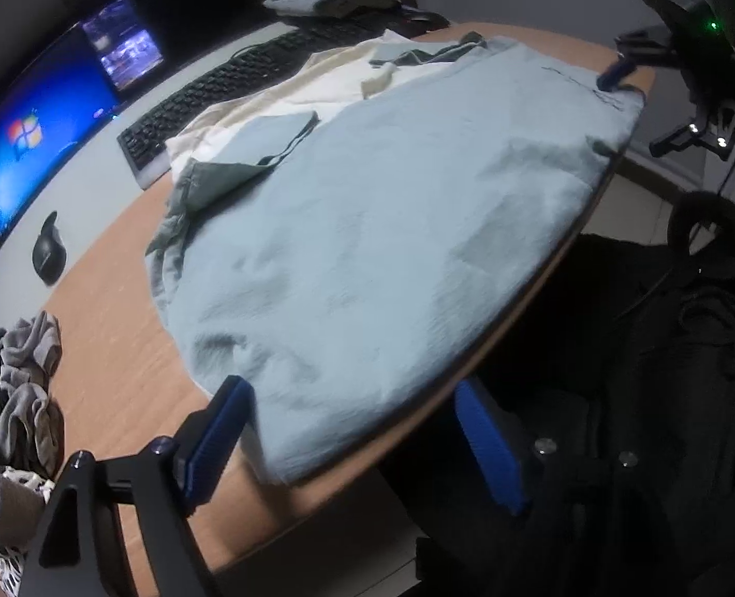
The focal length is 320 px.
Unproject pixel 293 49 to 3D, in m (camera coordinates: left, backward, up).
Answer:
(0.111, -0.379, 0.393)

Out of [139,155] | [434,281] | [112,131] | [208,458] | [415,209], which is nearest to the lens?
[208,458]

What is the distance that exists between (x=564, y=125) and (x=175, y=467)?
26.1cm

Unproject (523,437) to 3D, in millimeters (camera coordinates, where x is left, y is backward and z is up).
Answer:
(-43, -73, -38)

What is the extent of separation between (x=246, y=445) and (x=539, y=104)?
0.915 ft

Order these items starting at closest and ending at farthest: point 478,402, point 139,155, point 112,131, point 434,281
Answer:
point 478,402, point 434,281, point 139,155, point 112,131

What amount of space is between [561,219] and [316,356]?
0.130 meters

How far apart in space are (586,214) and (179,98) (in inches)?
20.01

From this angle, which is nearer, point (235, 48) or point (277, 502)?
point (277, 502)

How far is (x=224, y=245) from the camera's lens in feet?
0.555

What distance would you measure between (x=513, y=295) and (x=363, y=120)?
17.4cm

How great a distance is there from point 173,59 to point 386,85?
62.2 centimetres

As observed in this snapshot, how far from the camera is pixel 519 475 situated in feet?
0.200

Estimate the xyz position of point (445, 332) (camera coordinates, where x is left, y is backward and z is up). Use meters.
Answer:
(-0.029, -0.114, -0.013)

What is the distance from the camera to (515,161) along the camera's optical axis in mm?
154

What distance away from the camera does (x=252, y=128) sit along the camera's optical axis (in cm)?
25.9

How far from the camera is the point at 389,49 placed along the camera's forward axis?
1.027 ft

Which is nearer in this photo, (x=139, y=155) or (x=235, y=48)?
(x=139, y=155)

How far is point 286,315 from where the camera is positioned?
0.430 feet

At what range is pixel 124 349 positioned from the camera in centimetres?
15.8

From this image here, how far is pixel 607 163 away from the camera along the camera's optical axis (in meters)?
0.142

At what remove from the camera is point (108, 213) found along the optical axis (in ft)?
0.986

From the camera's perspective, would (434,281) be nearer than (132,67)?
Yes
